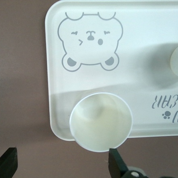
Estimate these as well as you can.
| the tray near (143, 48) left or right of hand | Right. |
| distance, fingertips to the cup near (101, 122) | 11.6 cm. |
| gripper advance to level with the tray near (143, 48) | 10.1 cm. |
